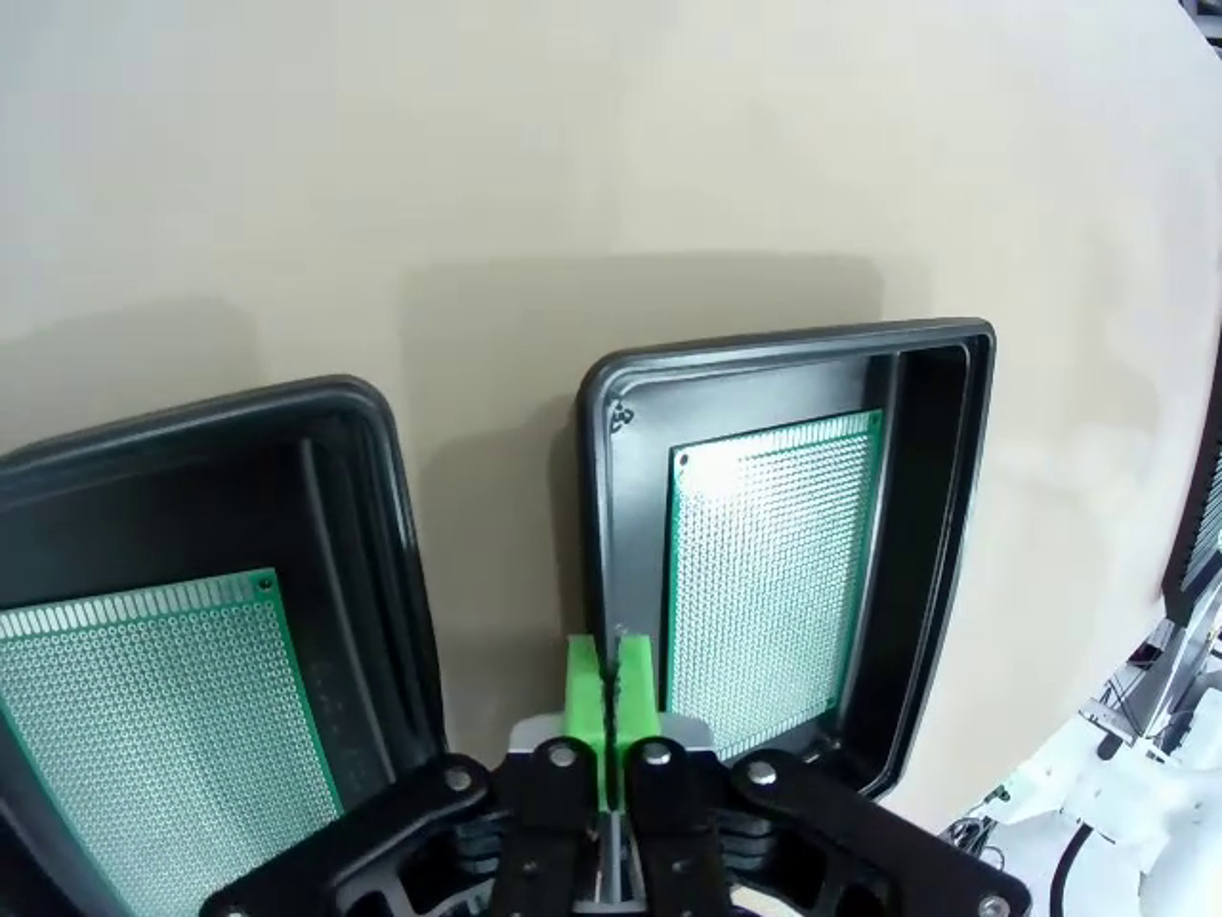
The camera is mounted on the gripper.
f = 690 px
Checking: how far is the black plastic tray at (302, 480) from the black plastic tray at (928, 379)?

Best guess: 17.2 cm.

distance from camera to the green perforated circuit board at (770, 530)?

It's roughly 19.5 cm from the lens.

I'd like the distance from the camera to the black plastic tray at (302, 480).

Its depth is about 13.0 cm.

